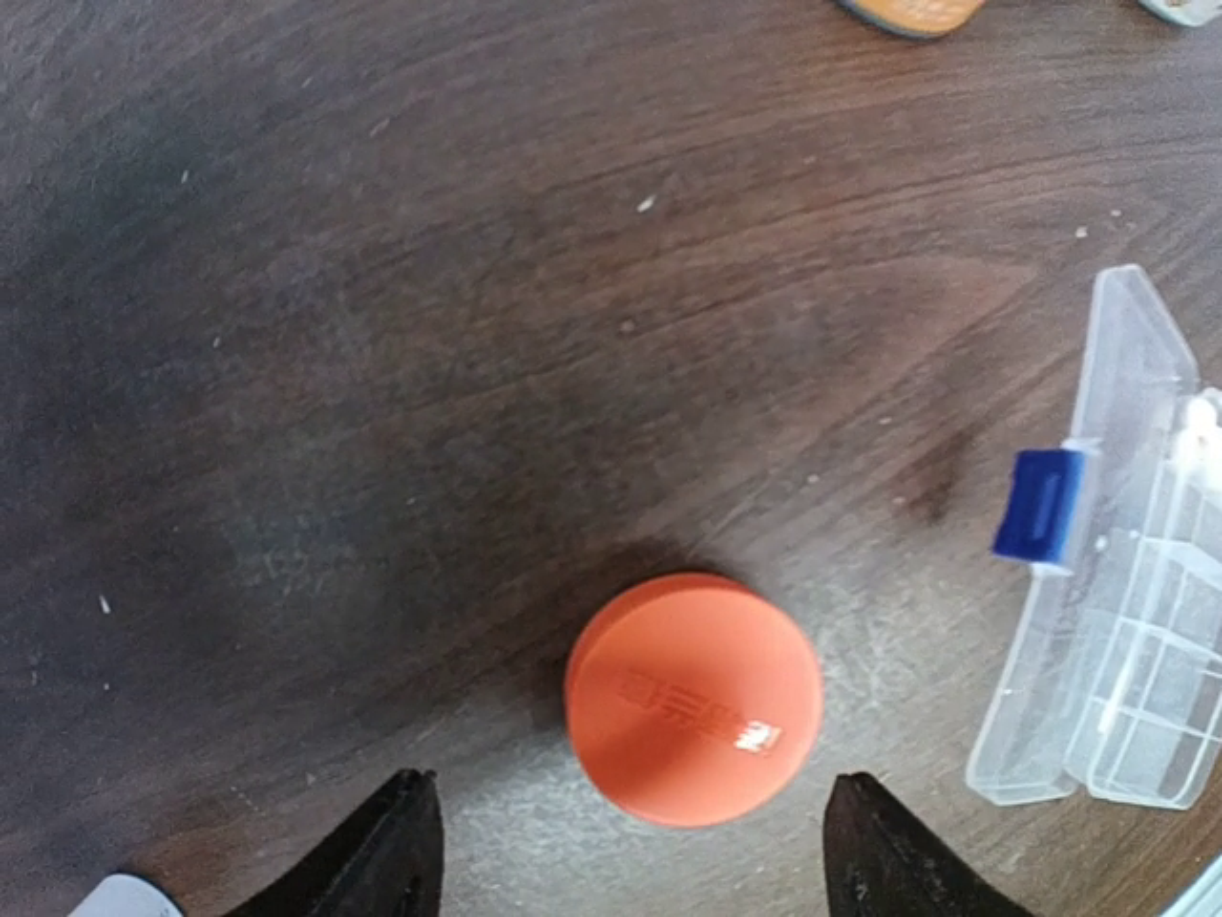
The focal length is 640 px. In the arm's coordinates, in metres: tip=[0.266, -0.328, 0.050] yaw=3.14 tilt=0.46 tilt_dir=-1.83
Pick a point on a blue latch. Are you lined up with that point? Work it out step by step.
Blue latch: pixel (1033, 533)
Where the gripper would land: (619, 757)
Offset right in the picture ≈ 0.088 m
Offset up in the picture ≈ 0.042 m
Picture right, in the arm's axes = (cos(yaw), sin(yaw)) = (cos(3.14), sin(3.14)) = (-1.000, 0.002)
Picture up, in the arm's axes = (-sin(yaw), cos(yaw)) = (-0.002, -1.000)
Move = offset right · picture right + offset up · picture up = 0.088 · (-1.000, 0.002) + 0.042 · (-0.002, -1.000) = (-0.088, -0.042) m
Goal = tip + move = (0.266, -0.328) + (-0.088, -0.042) = (0.178, -0.370) m
Distance to move = √((-0.088)² + (-0.042)²) = 0.098 m
Lined up (within 0.02 m)? 0.098 ≥ 0.02, so no
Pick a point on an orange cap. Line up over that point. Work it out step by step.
Orange cap: pixel (694, 682)
Where the gripper would land: (619, 757)
Offset right in the picture ≈ 0.014 m
Offset up in the picture ≈ 0.015 m
Picture right, in the arm's axes = (cos(yaw), sin(yaw)) = (cos(3.14), sin(3.14)) = (-1.000, 0.002)
Picture up, in the arm's axes = (-sin(yaw), cos(yaw)) = (-0.002, -1.000)
Move = offset right · picture right + offset up · picture up = 0.014 · (-1.000, 0.002) + 0.015 · (-0.002, -1.000) = (-0.014, -0.015) m
Goal = tip + move = (0.266, -0.328) + (-0.014, -0.015) = (0.252, -0.343) m
Distance to move = √((-0.014)² + (-0.015)²) = 0.021 m
Lined up before the move (within 0.02 m)? 0.021 ≥ 0.02, so no
